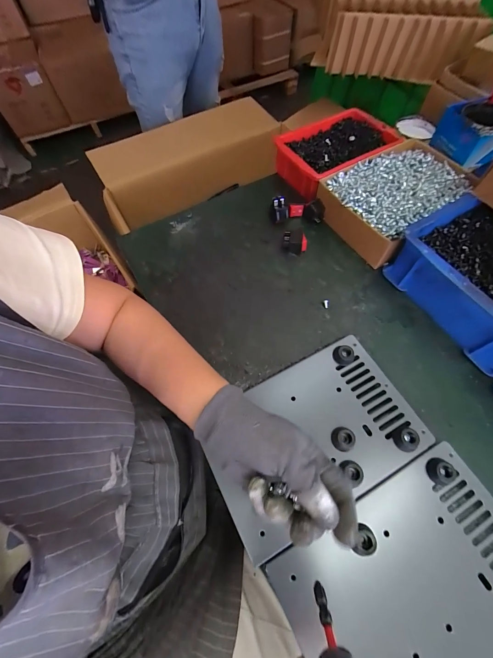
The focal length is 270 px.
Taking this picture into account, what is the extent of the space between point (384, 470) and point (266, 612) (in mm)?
283

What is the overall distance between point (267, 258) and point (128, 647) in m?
0.53

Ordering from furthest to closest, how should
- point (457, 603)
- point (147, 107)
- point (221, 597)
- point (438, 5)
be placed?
point (147, 107) > point (438, 5) > point (221, 597) > point (457, 603)

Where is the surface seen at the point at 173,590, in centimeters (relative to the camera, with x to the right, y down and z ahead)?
(-9.5, 33.8, 35.2)

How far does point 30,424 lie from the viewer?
7.23 inches

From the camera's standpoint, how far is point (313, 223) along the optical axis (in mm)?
466

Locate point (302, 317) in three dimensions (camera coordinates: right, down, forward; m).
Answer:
(0.080, -0.017, 0.389)

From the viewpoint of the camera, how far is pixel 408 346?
14.44 inches

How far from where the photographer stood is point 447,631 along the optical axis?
232 millimetres

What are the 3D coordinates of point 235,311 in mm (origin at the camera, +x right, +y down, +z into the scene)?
(-16, -26, 403)

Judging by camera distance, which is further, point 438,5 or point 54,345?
point 438,5

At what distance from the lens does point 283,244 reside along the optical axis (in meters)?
0.44

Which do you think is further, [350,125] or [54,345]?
[350,125]

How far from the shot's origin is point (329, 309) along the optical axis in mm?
390

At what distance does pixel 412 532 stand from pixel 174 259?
0.45 meters

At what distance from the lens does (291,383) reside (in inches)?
13.03

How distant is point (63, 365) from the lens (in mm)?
215

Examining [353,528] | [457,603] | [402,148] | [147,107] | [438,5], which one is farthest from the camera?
[147,107]

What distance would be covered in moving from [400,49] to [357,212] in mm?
528

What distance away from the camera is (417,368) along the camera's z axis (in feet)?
1.17

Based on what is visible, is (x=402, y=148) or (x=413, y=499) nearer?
(x=413, y=499)

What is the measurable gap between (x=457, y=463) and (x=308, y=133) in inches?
22.81

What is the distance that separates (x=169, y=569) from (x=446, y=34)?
3.556ft
